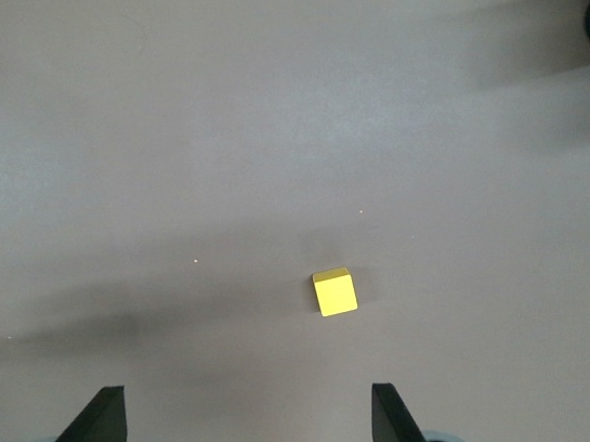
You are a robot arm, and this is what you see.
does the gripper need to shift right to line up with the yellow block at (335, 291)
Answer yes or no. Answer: yes
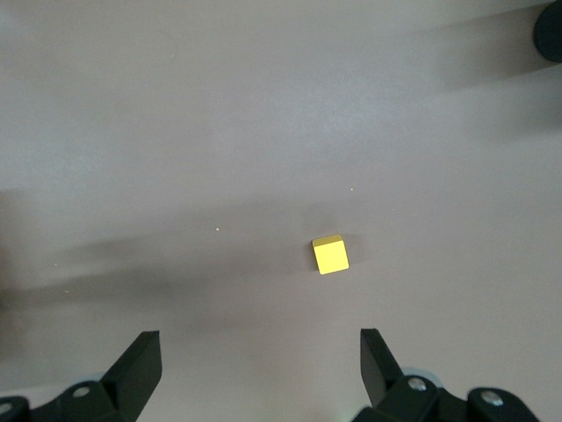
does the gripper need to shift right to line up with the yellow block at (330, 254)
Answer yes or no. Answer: yes
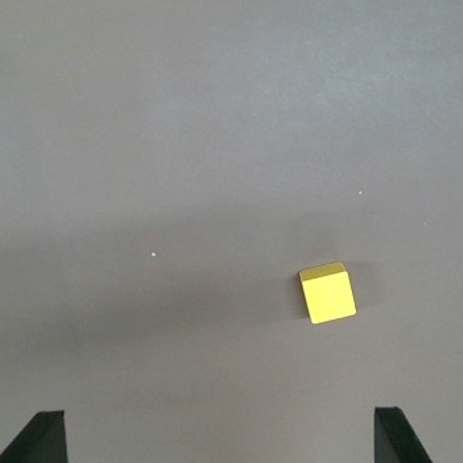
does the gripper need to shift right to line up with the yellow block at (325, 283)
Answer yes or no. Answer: yes
